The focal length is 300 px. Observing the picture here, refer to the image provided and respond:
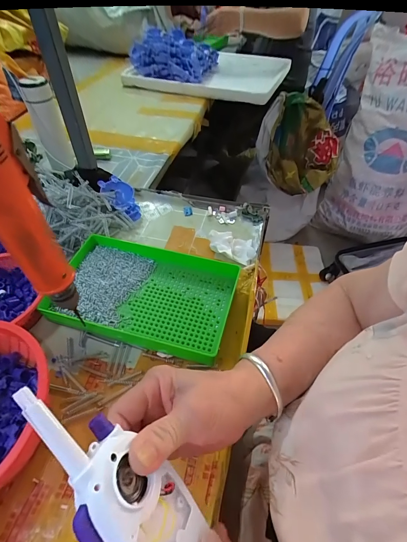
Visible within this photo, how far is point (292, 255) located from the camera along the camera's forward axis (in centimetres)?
141.2

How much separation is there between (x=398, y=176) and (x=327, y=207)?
0.360 m

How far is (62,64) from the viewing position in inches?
16.59

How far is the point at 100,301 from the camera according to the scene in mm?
410

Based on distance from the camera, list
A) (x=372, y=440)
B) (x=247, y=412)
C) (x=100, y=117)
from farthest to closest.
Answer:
(x=100, y=117)
(x=247, y=412)
(x=372, y=440)

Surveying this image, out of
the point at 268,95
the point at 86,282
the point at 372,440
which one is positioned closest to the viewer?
the point at 372,440

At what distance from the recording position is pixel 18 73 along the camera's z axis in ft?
2.944

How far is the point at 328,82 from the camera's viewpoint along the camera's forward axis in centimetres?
135.7

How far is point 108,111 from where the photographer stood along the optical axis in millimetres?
1171

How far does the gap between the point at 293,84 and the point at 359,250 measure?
0.800 metres

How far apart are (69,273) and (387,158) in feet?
4.161

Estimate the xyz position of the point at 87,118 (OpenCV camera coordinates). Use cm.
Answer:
(-47.1, -62.4, 121.0)

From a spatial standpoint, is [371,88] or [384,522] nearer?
[384,522]

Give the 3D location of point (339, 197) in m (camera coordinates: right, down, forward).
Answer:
(0.623, -0.336, 1.365)

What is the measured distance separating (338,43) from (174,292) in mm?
1737

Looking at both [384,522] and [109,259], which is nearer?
[384,522]

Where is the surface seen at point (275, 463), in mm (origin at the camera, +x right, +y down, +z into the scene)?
(63, 170, 261)

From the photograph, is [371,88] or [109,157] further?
[371,88]

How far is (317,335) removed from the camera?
316 mm

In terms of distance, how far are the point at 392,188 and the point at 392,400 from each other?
126.4cm

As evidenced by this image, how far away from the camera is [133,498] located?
0.602ft

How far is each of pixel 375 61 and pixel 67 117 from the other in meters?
1.108

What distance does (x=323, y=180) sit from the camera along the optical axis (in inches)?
46.95
